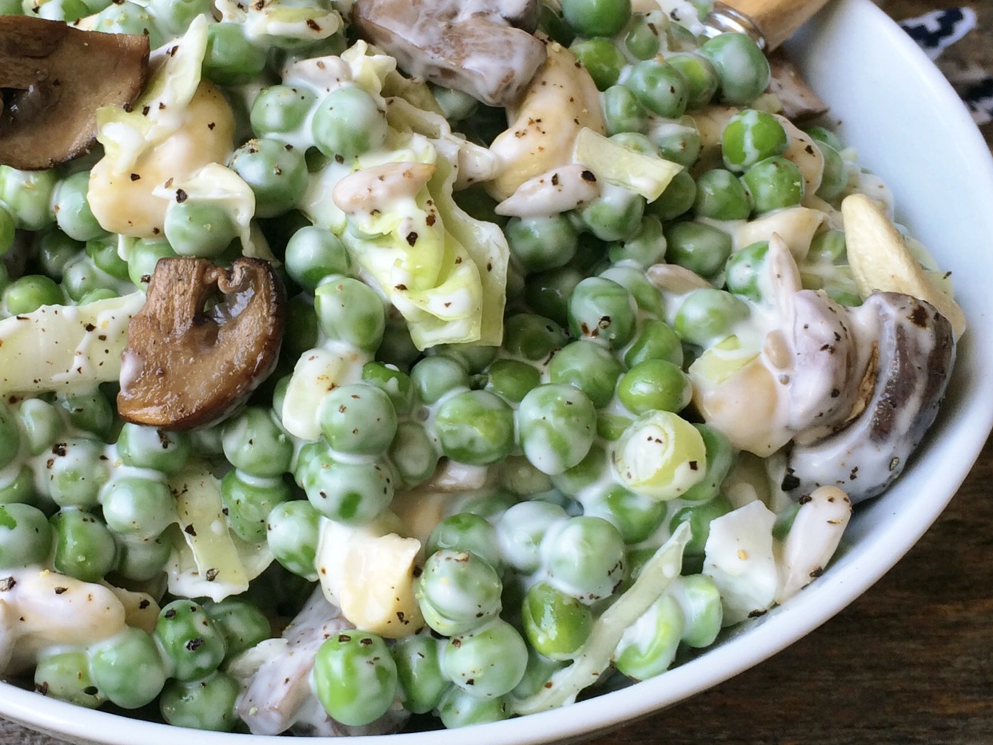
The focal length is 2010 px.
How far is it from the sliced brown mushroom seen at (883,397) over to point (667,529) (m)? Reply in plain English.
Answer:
The segment joining the sliced brown mushroom seen at (883,397) and point (667,529) has a length of 0.028 metres.
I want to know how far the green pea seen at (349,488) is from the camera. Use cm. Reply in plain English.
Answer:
The distance from the camera to the green pea seen at (349,488) is 21.9 centimetres.
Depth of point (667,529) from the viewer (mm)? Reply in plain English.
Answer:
Point (667,529) appears at a camera distance of 227 millimetres.
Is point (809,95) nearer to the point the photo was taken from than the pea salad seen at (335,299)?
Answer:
Nope
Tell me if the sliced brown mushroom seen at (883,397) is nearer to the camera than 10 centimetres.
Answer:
Nope
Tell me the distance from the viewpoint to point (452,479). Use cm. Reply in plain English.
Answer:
The camera is separated from point (452,479) by 23.0 centimetres.
